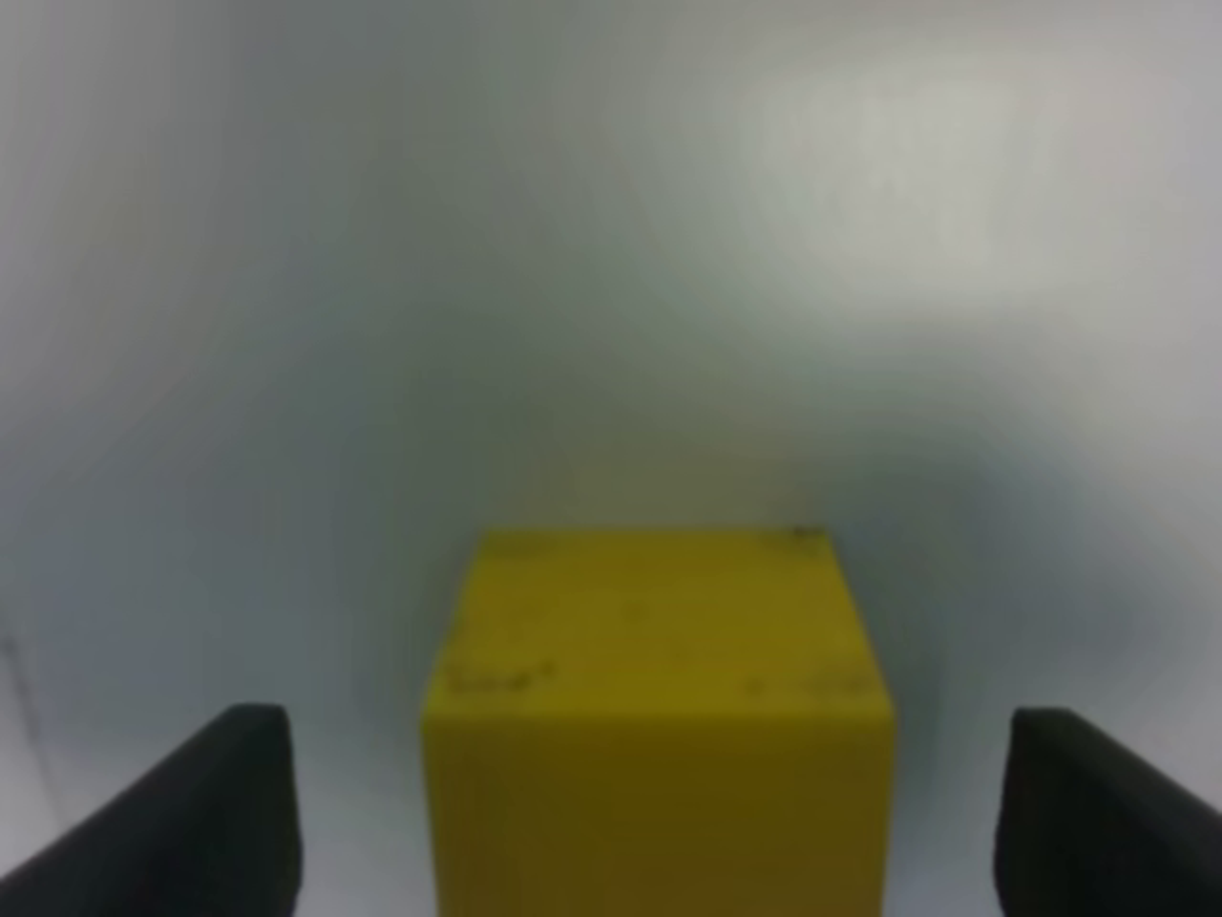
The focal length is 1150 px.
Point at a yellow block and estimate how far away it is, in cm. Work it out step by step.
Position in the image: (659, 721)
Endpoints: (422, 724), (892, 724)
Size in pixels = 892 - 422 = 470 px
Real size ~ 4.2 cm
Distance = focal length * real size / size in pixels = 1150 * 4.2 / 470 = 10.3 cm
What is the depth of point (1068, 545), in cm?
13.1
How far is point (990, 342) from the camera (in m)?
0.121
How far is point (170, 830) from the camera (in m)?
0.094
